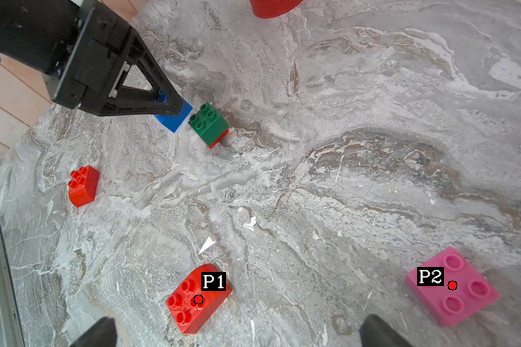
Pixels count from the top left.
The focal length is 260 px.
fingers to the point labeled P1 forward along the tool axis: 3 inches.
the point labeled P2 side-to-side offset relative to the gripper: 5 inches right.
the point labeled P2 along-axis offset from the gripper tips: 2 inches.
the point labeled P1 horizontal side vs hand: Left.
